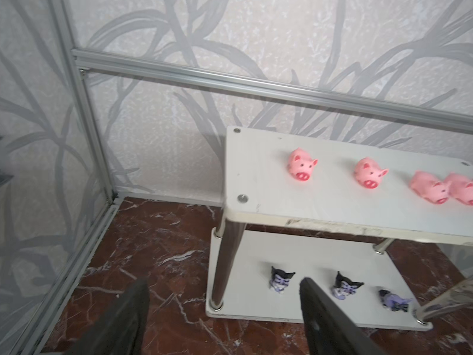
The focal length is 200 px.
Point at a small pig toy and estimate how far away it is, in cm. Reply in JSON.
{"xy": [368, 174], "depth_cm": 27.8}
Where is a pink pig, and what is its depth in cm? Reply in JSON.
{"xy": [459, 190], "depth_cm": 29.3}
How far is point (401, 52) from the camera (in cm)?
46.1
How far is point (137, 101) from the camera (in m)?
0.528
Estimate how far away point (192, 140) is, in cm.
59.6
